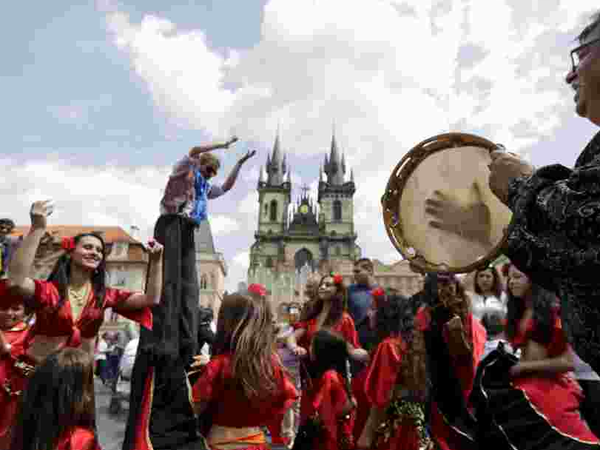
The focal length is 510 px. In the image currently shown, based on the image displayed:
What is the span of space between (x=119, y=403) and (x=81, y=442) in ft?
29.6

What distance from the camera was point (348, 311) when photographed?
6.65 meters

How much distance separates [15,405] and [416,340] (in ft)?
9.15

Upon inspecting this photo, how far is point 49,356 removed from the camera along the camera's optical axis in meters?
2.54

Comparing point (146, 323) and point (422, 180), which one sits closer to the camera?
point (422, 180)

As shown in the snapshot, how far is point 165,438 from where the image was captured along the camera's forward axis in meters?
3.03

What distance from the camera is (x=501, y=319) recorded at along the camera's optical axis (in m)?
5.90

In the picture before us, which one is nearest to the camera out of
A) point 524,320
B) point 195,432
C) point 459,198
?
point 459,198

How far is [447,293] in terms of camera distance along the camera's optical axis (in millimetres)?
4222

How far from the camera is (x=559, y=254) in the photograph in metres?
1.28

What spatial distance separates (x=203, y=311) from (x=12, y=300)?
324 centimetres

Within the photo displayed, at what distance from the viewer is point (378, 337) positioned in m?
4.43

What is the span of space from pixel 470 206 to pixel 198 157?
78.3 inches

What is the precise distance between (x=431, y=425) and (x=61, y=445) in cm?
267

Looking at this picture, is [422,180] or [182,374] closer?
[422,180]

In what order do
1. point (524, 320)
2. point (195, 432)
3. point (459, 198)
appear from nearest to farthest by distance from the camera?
point (459, 198), point (195, 432), point (524, 320)

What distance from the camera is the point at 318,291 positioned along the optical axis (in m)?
5.50

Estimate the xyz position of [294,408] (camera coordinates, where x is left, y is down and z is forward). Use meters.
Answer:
(0.09, 2.92, 8.12)

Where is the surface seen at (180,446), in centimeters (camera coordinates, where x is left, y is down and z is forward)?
(70, 129, 299)

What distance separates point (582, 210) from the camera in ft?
4.06

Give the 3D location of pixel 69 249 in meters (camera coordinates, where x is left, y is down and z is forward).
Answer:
(1.53, 0.17, 3.45)

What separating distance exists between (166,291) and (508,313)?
108 inches

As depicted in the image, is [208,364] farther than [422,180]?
Yes
